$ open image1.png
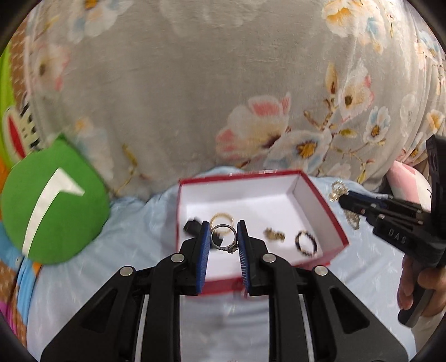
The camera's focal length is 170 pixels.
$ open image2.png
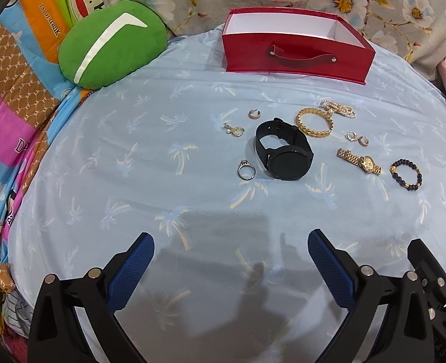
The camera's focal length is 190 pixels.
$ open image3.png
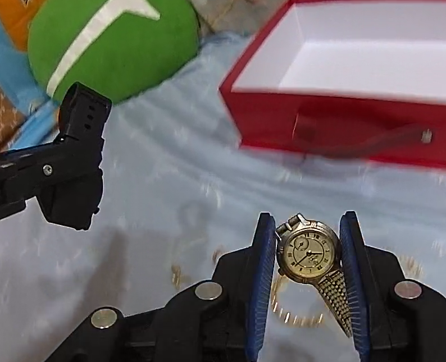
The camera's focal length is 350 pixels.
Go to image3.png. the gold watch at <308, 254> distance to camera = 11.1 centimetres
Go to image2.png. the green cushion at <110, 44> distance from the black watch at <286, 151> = 55.5 centimetres
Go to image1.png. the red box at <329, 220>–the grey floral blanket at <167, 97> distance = 43.4 centimetres
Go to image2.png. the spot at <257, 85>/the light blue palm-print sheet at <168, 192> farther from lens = the spot at <257, 85>
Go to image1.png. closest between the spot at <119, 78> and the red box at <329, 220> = the spot at <119, 78>
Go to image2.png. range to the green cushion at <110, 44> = 35.5 centimetres
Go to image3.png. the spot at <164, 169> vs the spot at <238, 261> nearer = the spot at <238, 261>
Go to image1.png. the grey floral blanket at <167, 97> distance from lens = 30.3 centimetres
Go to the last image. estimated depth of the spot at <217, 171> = 41.8 centimetres
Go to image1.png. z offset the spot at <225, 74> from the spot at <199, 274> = 21.6 centimetres
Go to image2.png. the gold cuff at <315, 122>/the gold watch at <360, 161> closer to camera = the gold watch
